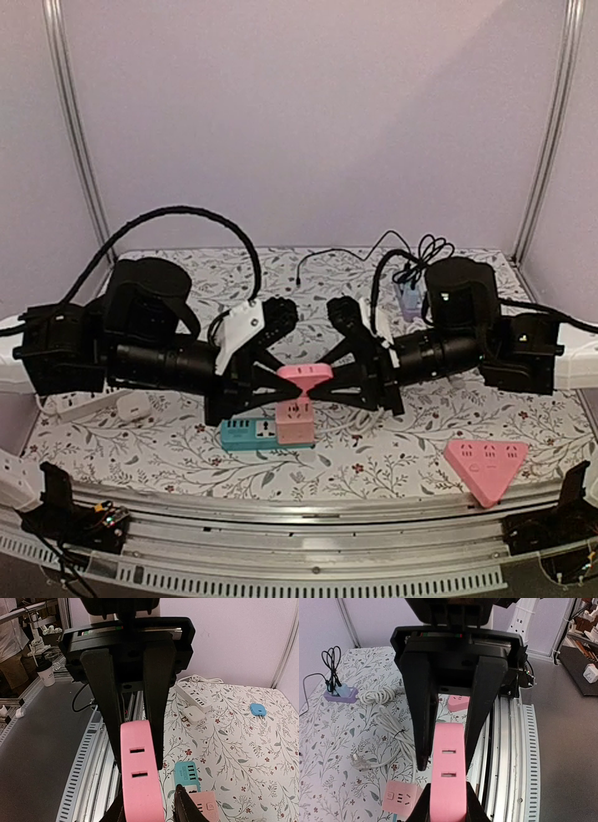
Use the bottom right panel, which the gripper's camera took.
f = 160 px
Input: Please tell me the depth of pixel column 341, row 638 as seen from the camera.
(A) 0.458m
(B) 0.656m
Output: (B) 0.656m
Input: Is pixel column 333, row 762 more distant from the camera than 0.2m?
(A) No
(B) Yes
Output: (B) Yes
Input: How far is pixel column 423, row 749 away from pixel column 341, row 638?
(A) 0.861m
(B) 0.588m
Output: (A) 0.861m
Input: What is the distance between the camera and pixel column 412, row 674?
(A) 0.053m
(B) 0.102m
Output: (B) 0.102m
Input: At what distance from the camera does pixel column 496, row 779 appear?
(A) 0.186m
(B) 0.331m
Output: (B) 0.331m
